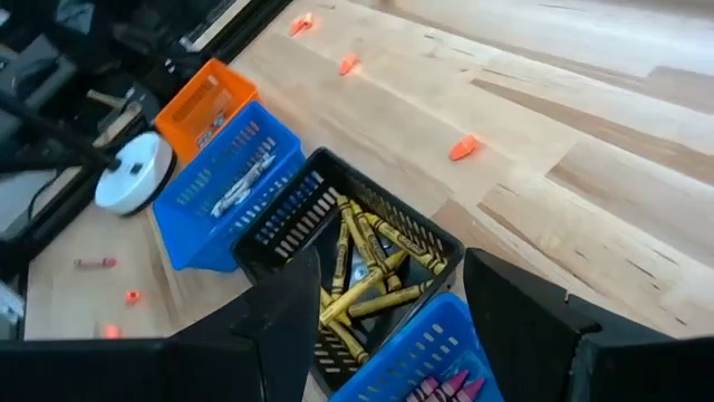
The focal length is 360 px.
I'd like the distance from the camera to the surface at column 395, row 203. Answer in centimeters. Depth: 24.1 cm.
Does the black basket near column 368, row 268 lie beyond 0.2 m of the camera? Yes.
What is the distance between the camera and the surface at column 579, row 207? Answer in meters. About 0.236 m.
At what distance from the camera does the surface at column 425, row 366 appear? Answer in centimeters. Approximately 21.2 cm.
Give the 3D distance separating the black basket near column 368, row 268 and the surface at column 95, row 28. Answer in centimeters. About 48.6 cm, straight-line.
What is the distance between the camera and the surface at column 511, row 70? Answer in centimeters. Its depth is about 31.4 cm.
